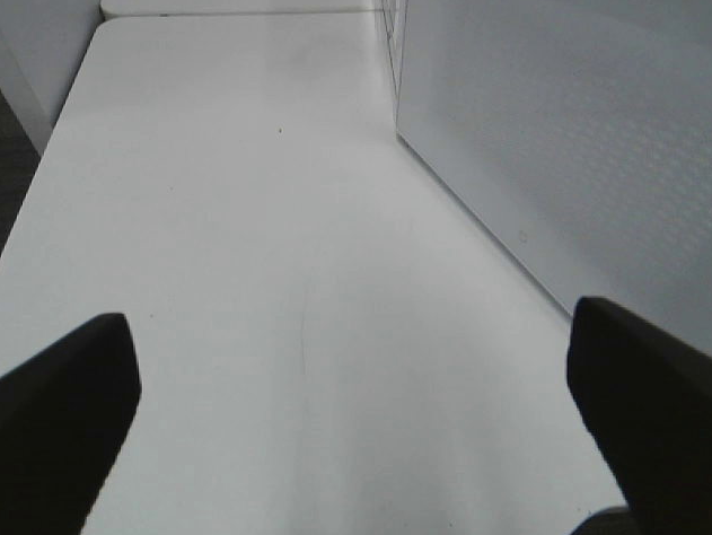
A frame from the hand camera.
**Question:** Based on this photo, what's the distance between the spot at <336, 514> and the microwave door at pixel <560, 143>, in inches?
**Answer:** Around 10.7 inches

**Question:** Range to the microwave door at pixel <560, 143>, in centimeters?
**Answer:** Around 35.6 centimeters

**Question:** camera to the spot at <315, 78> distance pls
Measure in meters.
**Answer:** Around 0.625 meters

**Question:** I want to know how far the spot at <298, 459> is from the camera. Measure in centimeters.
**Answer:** Around 37.4 centimeters

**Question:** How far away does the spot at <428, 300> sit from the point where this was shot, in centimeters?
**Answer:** Around 44.6 centimeters

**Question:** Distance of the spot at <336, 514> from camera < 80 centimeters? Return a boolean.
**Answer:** True

